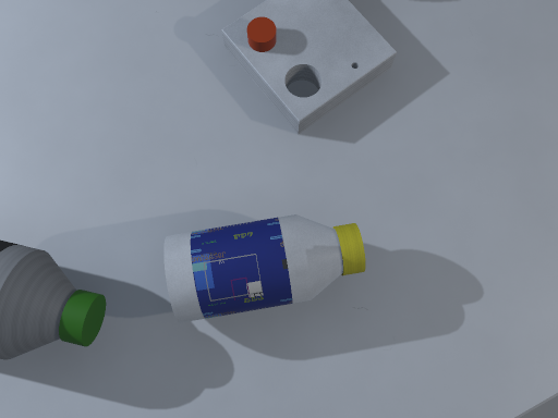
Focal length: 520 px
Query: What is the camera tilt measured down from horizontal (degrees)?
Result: 75 deg
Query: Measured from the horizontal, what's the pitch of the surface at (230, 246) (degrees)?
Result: 20 deg
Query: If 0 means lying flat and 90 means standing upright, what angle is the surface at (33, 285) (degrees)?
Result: 43 deg
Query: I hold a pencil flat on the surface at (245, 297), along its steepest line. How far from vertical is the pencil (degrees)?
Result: 39 deg
